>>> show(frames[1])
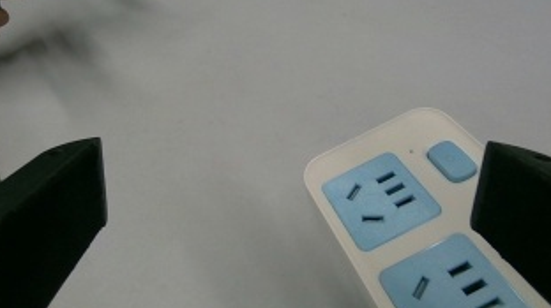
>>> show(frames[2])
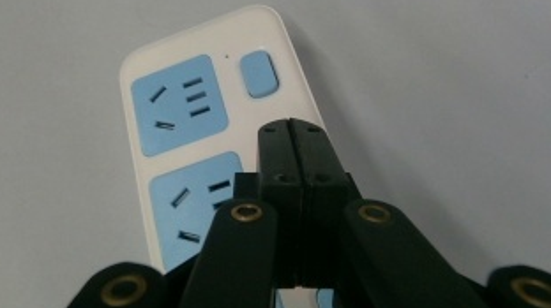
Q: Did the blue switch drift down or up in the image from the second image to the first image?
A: down
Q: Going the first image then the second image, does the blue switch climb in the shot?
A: yes
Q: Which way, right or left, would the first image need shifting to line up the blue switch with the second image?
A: left
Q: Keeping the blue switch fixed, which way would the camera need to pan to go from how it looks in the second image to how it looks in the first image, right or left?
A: left
